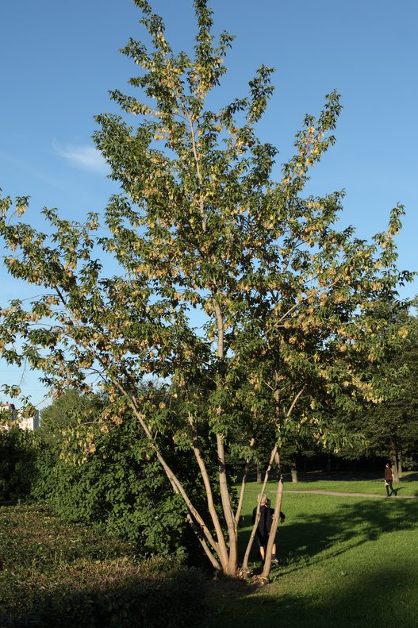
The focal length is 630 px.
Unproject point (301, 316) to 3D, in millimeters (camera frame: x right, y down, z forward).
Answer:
(1654, 41, 11320)

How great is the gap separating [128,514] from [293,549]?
22.1ft

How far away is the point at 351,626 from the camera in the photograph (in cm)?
855

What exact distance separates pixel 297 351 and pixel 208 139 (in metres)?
4.61

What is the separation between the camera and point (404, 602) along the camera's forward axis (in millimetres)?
9750

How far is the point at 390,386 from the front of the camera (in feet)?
36.9

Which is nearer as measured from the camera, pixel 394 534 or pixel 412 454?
pixel 394 534

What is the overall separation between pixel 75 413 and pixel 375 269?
5976mm

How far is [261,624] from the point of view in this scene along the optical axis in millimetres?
8794

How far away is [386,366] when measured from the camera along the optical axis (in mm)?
12567

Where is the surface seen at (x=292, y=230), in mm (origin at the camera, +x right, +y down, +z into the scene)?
(1628, -1629, 12368)

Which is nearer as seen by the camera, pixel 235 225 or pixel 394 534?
pixel 235 225

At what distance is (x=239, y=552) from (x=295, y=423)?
20.6ft

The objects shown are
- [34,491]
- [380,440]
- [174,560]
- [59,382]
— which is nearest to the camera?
[174,560]

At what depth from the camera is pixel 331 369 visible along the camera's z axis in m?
10.9

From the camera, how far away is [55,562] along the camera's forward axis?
7546 millimetres

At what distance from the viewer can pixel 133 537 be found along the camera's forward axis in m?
11.5

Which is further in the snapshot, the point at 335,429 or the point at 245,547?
the point at 245,547

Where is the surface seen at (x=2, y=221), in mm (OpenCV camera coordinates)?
(-3783, -1689, 11571)

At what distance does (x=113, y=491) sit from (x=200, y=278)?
431 cm

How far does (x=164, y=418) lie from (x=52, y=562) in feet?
13.0

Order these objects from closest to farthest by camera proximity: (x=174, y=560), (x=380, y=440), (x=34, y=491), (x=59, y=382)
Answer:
(x=174, y=560) → (x=59, y=382) → (x=34, y=491) → (x=380, y=440)

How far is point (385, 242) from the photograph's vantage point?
11.6 m
